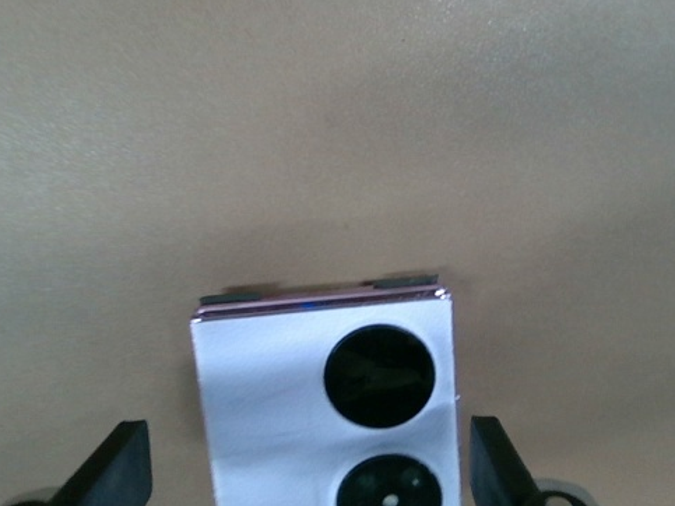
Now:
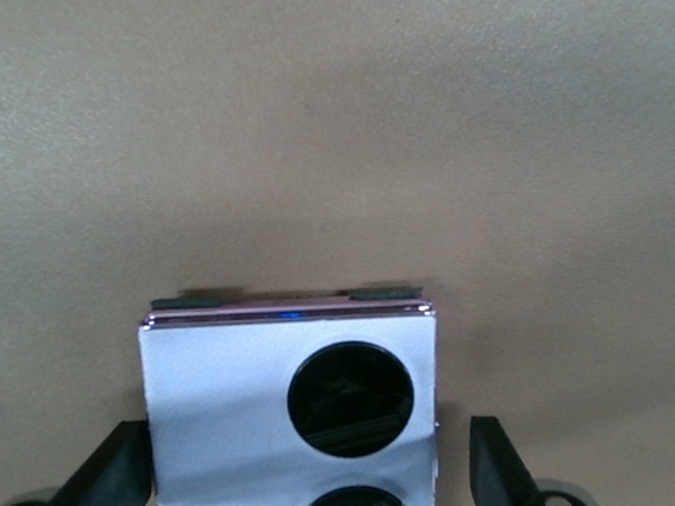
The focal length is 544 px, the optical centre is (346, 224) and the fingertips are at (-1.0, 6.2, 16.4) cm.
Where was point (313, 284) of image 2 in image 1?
[341, 277]
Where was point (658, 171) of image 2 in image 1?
[646, 160]
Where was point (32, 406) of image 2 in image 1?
[99, 396]
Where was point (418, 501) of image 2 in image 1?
[444, 467]
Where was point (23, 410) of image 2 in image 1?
[90, 400]
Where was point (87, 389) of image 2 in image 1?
[146, 379]
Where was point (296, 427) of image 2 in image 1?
[332, 403]
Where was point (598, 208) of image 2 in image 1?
[593, 196]
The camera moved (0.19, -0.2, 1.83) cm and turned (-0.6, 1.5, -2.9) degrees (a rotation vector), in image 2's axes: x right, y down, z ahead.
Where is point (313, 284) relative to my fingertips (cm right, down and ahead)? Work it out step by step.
Same point in image 1: (341, 277)
Lens distortion: small
Without the rotation = (341, 277) rotated by (0.6, -1.5, 2.9) degrees = (324, 271)
Shift in y = 271 - 284 = -13 px
Pixels from centre = 271 - 224 = 47 px
Depth = (focal length × move down - pixels from centre × move ahead) / shift = (544 × (-0.2) - 47 × 1.83) / (-13) = (-108.8 - 86.01) / (-13) = -194.81 / (-13) = 15.0 cm
Right of the camera = (x - centre x) × depth / focal length = (313 - 346) × 15.0 / 544 = -0.9 cm
Down from the camera = (y - centre y) × depth / focal length = (284 - 224) × 15.0 / 544 = 1.7 cm
Offset = (right, down, depth) - fingertips = (-0.9, 1.7, 15.0) - (-1.0, 6.2, 16.4) = (0.1, -4.5, -1.4) cm
Is that point where the fingertips would close? no
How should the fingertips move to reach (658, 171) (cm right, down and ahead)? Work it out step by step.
Same point in image 1: (646, 160)
Lens distortion: small
Without the rotation = (646, 160) rotated by (0.6, -1.5, 2.9) degrees = (631, 170)
Shift in x = 631 - 658 = -27 px
Pixels from centre = 631 - 346 = 285 px
Depth = (focal length × move right - pixels from centre × move ahead) / shift = (544 × 0.19 - 285 × 1.83) / (-27) = (103.36 - 521.55) / (-27) = -418.19 / (-27) = 15.5 cm
Right of the camera = (x - centre x) × depth / focal length = (658 - 346) × 15.5 / 544 = 8.9 cm
Down from the camera = (y - centre y) × depth / focal length = (171 - 224) × 15.5 / 544 = -1.5 cm
Offset = (right, down, depth) - fingertips = (8.9, -1.5, 15.5) - (-1.0, 6.2, 16.4) = (9.9, -7.7, -0.9) cm
Is that point where the fingertips would close? no
